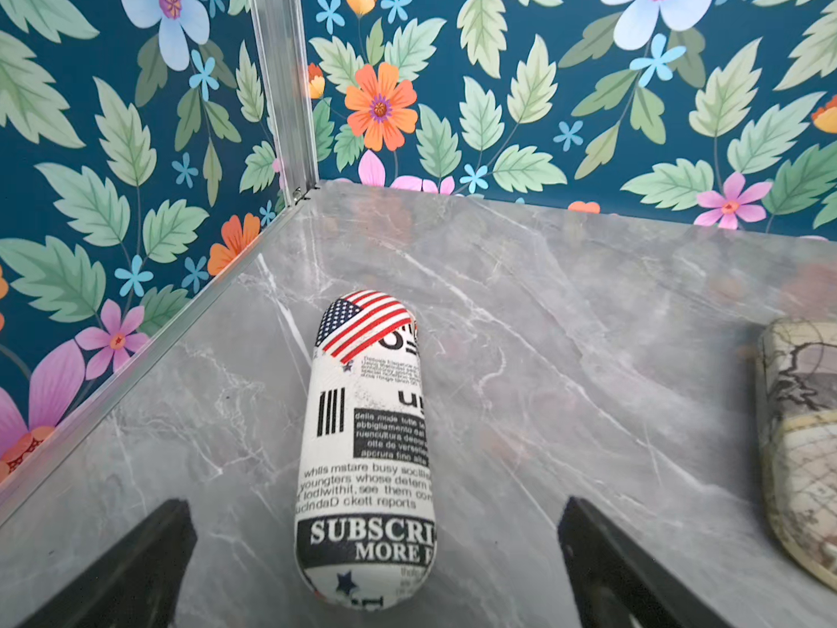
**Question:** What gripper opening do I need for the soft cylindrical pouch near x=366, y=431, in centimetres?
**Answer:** I'd estimate 5.6 centimetres.

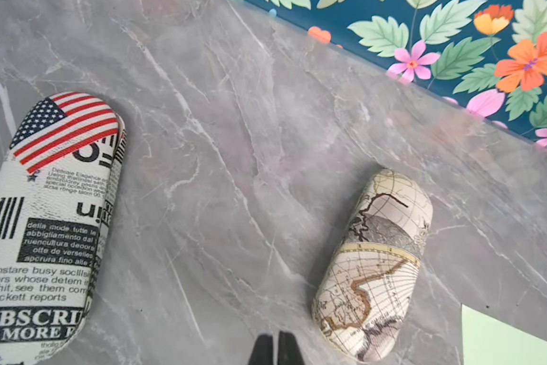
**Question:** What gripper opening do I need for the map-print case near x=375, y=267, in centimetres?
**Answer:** I'd estimate 6.4 centimetres.

